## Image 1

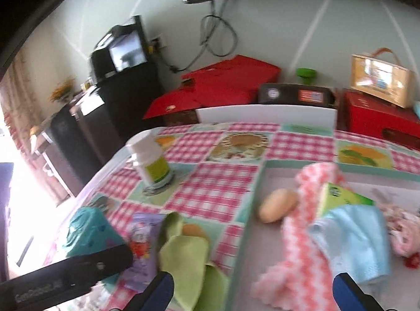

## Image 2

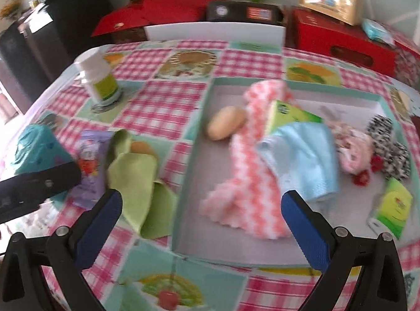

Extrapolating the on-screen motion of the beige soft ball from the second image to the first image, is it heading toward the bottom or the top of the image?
the bottom
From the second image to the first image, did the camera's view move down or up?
up
